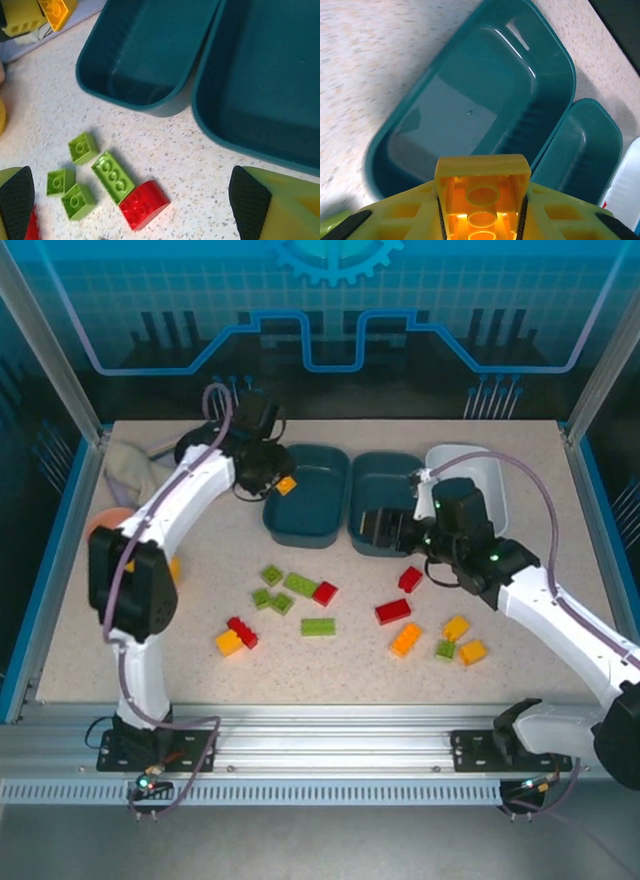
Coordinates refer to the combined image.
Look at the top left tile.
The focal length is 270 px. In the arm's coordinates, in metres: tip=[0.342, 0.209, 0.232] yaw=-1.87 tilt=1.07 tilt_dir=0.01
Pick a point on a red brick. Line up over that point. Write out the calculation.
Red brick: at (143, 204)
Spot straight below the gripper: (243, 217)
Offset right in the image ≈ -0.098 m
Offset up in the image ≈ 0.016 m
Image right, in the arm's axes = (cos(yaw), sin(yaw)) = (cos(-1.87), sin(-1.87)) = (-0.295, -0.956)
Image up, in the arm's axes = (-sin(yaw), cos(yaw)) = (0.956, -0.295)
Move = offset right · image right + offset up · image up = -0.098 · (-0.295, -0.956) + 0.016 · (0.956, -0.295) = (0.044, 0.089) m
Target = tip + move = (0.342, 0.209) + (0.044, 0.089) = (0.386, 0.298) m
Length of the move = √(0.044² + 0.089²) = 0.099 m
Lined up before the move (within 0.02 m)? 0.099 ≥ 0.02, so no
